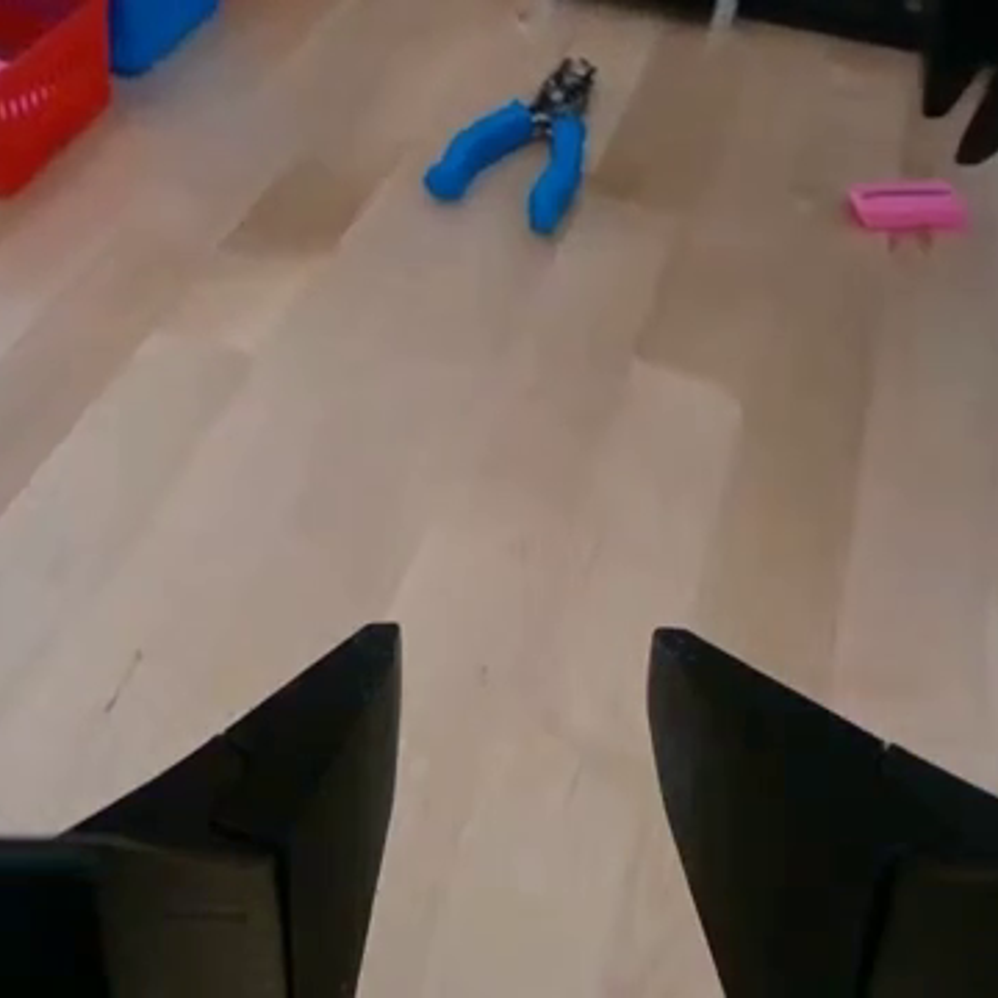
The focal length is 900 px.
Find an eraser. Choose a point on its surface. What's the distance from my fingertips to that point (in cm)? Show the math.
Where the fingertips would meet: at (521, 666), depth: about 11.0 cm
Eraser: at (905, 206), depth: about 41.8 cm
Ahead = object depth - fingertip depth = 41.8 - 11.0 = 30.8 cm
Right of the fingertips: about 20.9 cm
Down from the fingertips: about -16.1 cm
Distance = sqrt(ahead^2 + right^2 + down^2) = sqrt(30.8^2 + 20.9^2 + (-16.1)^2) = 40.6 cm
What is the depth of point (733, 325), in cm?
38.1
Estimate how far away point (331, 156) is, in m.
0.44
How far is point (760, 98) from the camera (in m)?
0.49
